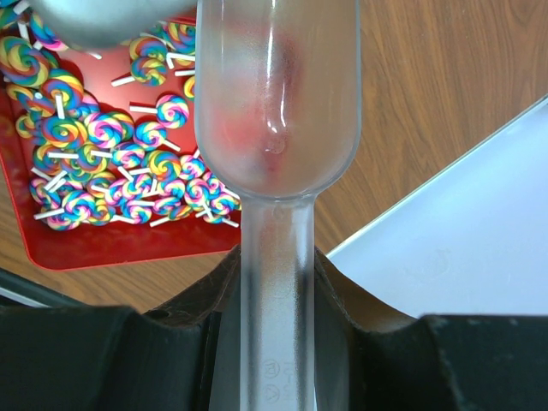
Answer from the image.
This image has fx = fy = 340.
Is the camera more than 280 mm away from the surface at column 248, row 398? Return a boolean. false
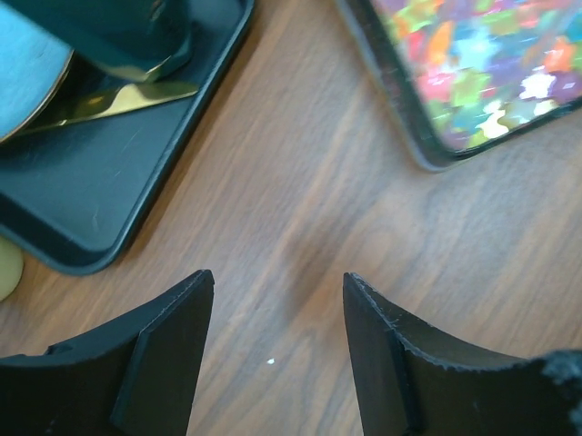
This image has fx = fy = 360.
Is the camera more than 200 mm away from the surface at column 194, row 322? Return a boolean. false
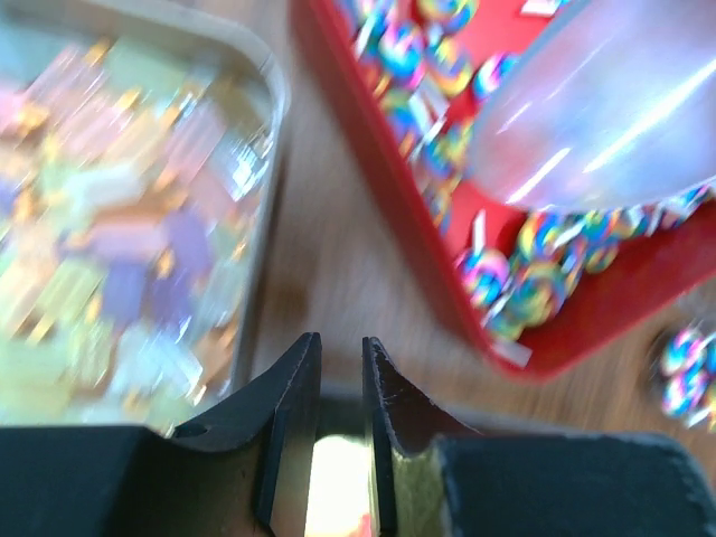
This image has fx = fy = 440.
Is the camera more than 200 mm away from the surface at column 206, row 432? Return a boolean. false
